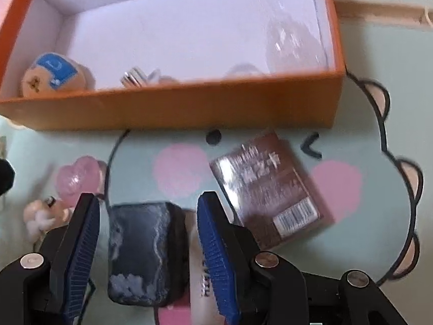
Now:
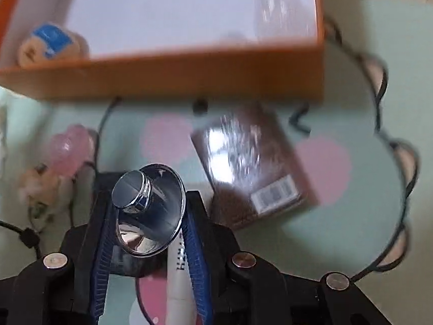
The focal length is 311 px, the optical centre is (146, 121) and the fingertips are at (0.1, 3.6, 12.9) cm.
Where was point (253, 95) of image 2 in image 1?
[266, 124]
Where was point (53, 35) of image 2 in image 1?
[58, 65]
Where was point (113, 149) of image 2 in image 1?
[125, 180]
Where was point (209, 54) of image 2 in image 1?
[222, 85]
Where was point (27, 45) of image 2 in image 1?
[31, 75]
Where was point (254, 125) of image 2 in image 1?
[272, 152]
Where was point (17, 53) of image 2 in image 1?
[20, 83]
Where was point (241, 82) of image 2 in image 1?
[254, 112]
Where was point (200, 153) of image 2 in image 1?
[220, 181]
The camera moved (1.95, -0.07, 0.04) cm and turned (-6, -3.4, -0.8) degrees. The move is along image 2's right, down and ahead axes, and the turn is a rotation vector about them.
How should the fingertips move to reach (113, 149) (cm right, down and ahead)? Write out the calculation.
In image 1: (125, 180)
Lens distortion: small
With the camera's turn undone = (125, 180) rotated by (6, 3.4, 0.8) degrees = (143, 147)
Disparity in x = 143 - 113 = 30 px
Pixels from centre = 143 - 146 = -3 px
Depth = (focal length * move right - pixels from centre * move ahead) / disparity = (311 * 1.95 - (-3) * 0.04) / 30 = (606.45 - (-0.12)) / 30 = 606.57 / 30 = 20.2 cm
Right of the camera = (x - centre x) * depth / focal length = (113 - 146) * 20.2 / 311 = -2.1 cm
Down from the camera = (y - centre y) * depth / focal length = (149 - 121) * 20.2 / 311 = 1.8 cm
From the fingertips = (right, down, depth) - fingertips = (-2.1, 1.8, 20.2) - (0.1, 3.6, 12.9) = (-2.2, -1.8, 7.3) cm
Would the fingertips close on that exact spot? no
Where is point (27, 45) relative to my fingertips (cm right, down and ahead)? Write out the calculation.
In image 1: (31, 75)
Lens distortion: too large to triangulate
Depth by eye: about 23.6 cm
Right of the camera: about -9.7 cm
Down from the camera: about -6.2 cm
From the fingertips = (right, down, depth) - fingertips = (-9.7, -6.2, 23.6) - (0.1, 3.6, 12.9) = (-9.8, -9.8, 10.7) cm
Would the fingertips close on that exact spot? no
